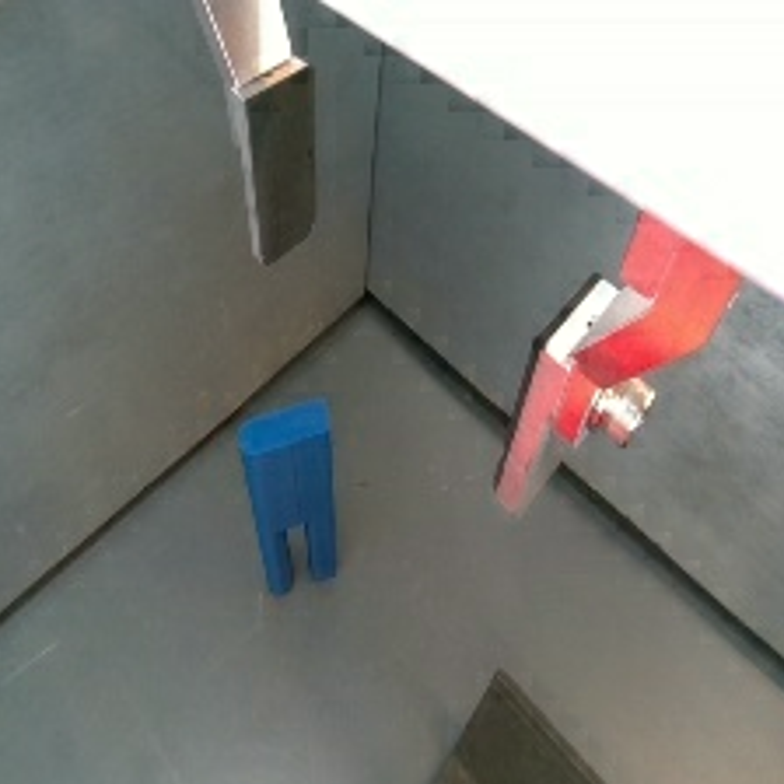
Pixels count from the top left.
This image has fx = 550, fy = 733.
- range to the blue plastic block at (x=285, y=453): 237 mm
